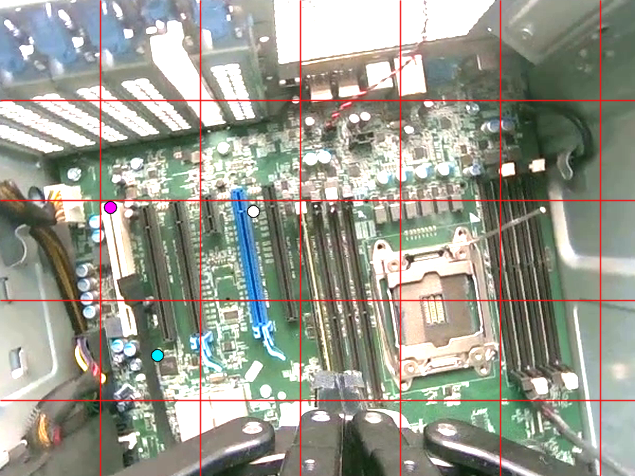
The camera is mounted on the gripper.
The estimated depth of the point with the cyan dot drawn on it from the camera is 277 mm.
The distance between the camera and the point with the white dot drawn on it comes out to 281 mm.
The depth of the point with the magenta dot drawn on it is 261 mm.
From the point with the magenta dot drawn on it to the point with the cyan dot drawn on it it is 103 mm.
